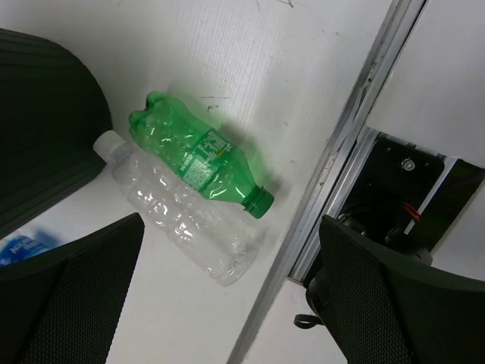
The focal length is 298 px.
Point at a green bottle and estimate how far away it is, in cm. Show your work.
Position in the image: (198, 160)
Endpoints: (144, 110), (268, 210)
Apparent size = √((268 - 144)² + (210 - 110)²) = 159 px
Physical size ≈ 15.5 cm
Distance = focal length · physical size / apparent size = 298 · 15.5 / 159 = 29.1 cm
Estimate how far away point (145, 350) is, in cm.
48.2
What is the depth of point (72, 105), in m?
0.282
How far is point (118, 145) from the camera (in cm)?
31.4
